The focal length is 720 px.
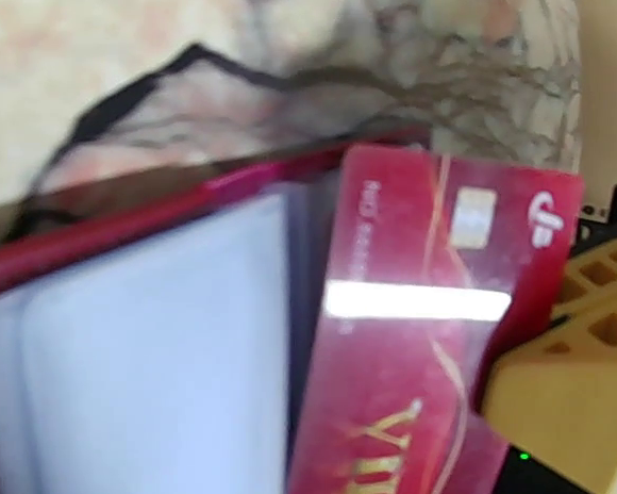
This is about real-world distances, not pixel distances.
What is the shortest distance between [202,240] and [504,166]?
0.189ft

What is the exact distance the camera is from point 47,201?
0.083 metres

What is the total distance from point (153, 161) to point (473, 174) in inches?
2.15

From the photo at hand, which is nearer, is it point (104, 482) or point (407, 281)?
point (104, 482)

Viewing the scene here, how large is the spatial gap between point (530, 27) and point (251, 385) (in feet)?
0.930

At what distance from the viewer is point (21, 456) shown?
7.2 cm

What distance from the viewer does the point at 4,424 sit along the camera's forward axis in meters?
0.069

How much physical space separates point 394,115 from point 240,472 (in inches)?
3.92

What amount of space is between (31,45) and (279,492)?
0.093 m

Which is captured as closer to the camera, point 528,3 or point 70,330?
point 70,330

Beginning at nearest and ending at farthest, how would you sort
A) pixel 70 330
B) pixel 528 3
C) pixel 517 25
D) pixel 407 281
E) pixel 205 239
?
pixel 70 330 → pixel 205 239 → pixel 407 281 → pixel 517 25 → pixel 528 3

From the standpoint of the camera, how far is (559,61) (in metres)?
0.424

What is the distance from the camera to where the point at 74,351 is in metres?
0.078

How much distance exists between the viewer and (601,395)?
0.130 m

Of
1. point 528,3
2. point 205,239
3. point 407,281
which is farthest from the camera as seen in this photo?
point 528,3

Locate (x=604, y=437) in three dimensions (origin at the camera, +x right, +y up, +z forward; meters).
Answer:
(0.063, -0.037, 0.132)

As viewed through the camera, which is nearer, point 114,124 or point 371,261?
point 114,124

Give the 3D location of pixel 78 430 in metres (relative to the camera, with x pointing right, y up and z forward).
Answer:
(-0.027, -0.022, 0.080)

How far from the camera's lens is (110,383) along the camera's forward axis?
0.084 metres

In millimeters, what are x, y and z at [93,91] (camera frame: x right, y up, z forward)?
(-27, 21, 88)

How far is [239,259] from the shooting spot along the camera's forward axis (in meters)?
0.107

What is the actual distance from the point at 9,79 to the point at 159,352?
41 mm

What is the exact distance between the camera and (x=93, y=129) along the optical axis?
8.9 centimetres
